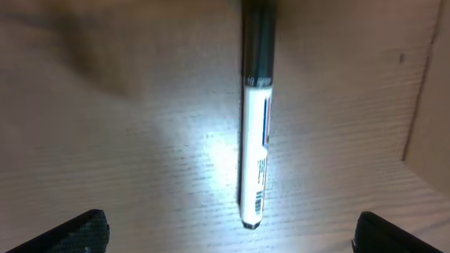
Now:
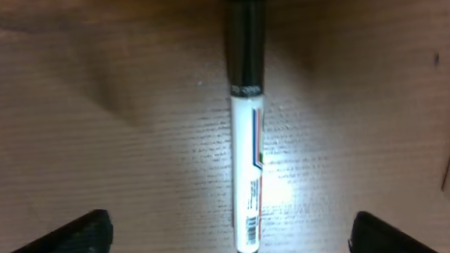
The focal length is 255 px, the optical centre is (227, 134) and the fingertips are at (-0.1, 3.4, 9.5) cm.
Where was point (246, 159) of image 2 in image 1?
[255, 141]
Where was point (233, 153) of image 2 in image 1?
[243, 136]
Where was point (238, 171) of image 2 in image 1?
[247, 152]
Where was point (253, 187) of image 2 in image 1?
[261, 165]
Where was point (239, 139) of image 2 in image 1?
[250, 124]
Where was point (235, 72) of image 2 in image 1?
[250, 67]
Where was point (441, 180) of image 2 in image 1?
[402, 153]
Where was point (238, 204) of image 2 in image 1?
[246, 180]
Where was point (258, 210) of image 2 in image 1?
[263, 185]
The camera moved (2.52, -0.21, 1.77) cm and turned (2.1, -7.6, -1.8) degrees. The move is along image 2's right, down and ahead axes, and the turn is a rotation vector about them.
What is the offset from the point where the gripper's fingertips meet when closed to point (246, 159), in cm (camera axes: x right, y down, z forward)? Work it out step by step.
Same point in image 1: (255, 141)
Lens distortion: small
Corrected for the turn = (255, 141) rotated by (-2.1, 7.6, 1.8) degrees = (290, 152)
Disparity in x = 290 - 246 = 44 px
Pixels from centre = 290 - 227 = 63 px
Depth = (focal length * move right - pixels from centre * move ahead) / disparity = (255 * 2.52 - 63 * 1.77) / 44 = (642.6 - 111.51) / 44 = 531.09 / 44 = 12.1 cm
Right of the camera = (x - centre x) * depth / focal length = (246 - 227) * 12.1 / 255 = 0.9 cm
Down from the camera = (y - centre y) * depth / focal length = (159 - 134) * 12.1 / 255 = 1.2 cm
Offset = (right, down, depth) - fingertips = (0.9, 1.2, 12.1) - (-0.1, 3.4, 9.5) = (1.0, -2.2, 2.6) cm
Would closing now pinch that exact spot? no
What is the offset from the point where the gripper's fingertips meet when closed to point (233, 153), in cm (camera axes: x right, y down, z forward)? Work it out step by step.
Same point in image 1: (243, 136)
Lens distortion: small
Corrected for the turn = (243, 136) rotated by (-2.1, 7.6, 1.8) degrees = (277, 147)
Disparity in x = 277 - 233 = 44 px
Pixels from centre = 277 - 227 = 50 px
Depth = (focal length * move right - pixels from centre * move ahead) / disparity = (255 * 2.52 - 50 * 1.77) / 44 = (642.6 - 88.5) / 44 = 554.1 / 44 = 12.6 cm
Right of the camera = (x - centre x) * depth / focal length = (233 - 227) * 12.6 / 255 = 0.3 cm
Down from the camera = (y - centre y) * depth / focal length = (153 - 134) * 12.6 / 255 = 0.9 cm
Offset = (right, down, depth) - fingertips = (0.3, 0.9, 12.6) - (-0.1, 3.4, 9.5) = (0.4, -2.5, 3.1) cm
Would closing now pinch that exact spot? no
